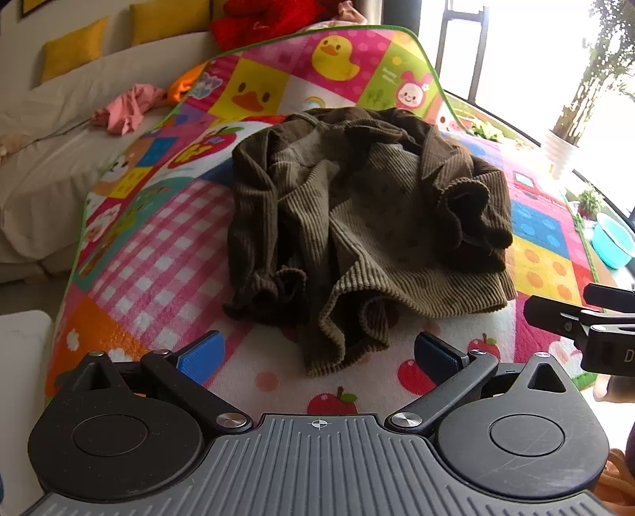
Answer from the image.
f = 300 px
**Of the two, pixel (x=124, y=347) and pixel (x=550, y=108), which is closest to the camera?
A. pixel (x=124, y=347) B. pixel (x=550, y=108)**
A. pixel (x=124, y=347)

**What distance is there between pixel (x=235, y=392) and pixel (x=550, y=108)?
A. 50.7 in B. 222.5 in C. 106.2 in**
C. 106.2 in

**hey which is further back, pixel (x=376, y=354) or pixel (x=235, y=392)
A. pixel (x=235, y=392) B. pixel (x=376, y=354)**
B. pixel (x=376, y=354)

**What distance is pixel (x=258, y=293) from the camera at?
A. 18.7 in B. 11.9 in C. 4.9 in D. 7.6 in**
D. 7.6 in

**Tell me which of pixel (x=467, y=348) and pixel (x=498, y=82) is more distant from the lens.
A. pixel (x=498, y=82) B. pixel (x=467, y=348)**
A. pixel (x=498, y=82)

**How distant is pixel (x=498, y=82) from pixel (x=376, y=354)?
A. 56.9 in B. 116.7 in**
B. 116.7 in

